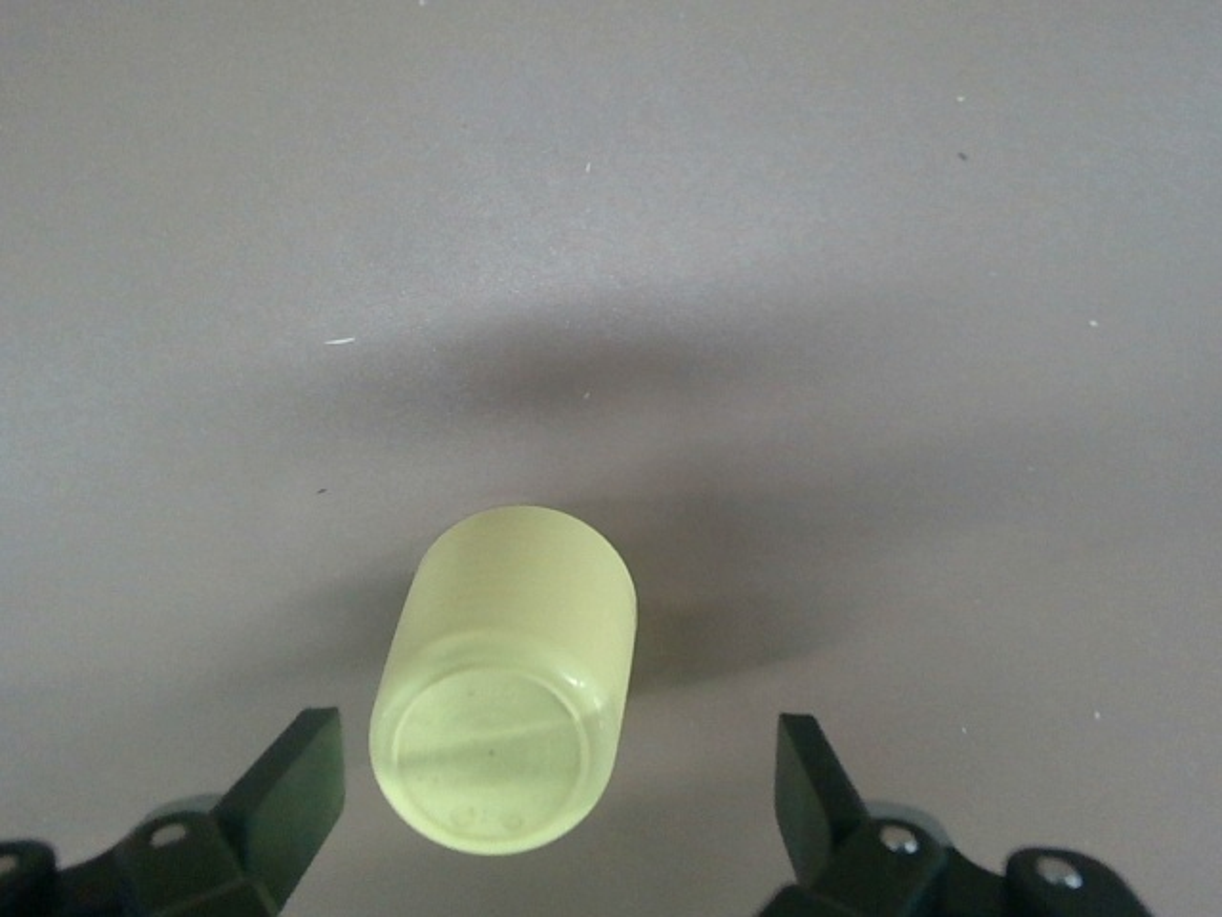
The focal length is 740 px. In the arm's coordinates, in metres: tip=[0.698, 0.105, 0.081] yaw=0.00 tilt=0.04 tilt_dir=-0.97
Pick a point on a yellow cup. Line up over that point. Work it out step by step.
Yellow cup: at (508, 705)
Where the gripper would land: (567, 729)
Error right in the image ≈ -0.013 m
Error up in the image ≈ 0.006 m
Image right, in the arm's axes = (cos(yaw), sin(yaw)) = (cos(0.00), sin(0.00)) = (1.000, 0.000)
Image up, in the arm's axes = (-sin(yaw), cos(yaw)) = (0.000, 1.000)
Move = error right × image right + error up × image up = -0.013 × (1.000, 0.000) + 0.006 × (0.000, 1.000) = (-0.013, 0.006) m
Goal = tip + move = (0.698, 0.105) + (-0.013, 0.006) = (0.685, 0.111) m
Distance to move = √((-0.013)² + 0.006²) = 0.014 m
Lined up before the move (within 0.02 m)? 0.014 < 0.02, so yes
